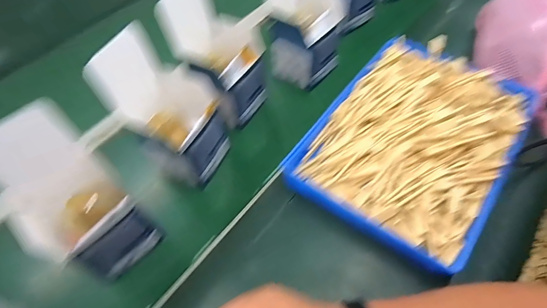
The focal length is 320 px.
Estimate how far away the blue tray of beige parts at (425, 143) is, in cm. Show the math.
Edges: (284, 158), (472, 251)
Real span ≈ 29.0 cm
Span in pixels = √((472 − 284)² + (251 − 158)²) = 210 px
Distance from the camera = focal length × real span ÷ span in pixels = 320 × 29.0 ÷ 210 = 44.2 cm
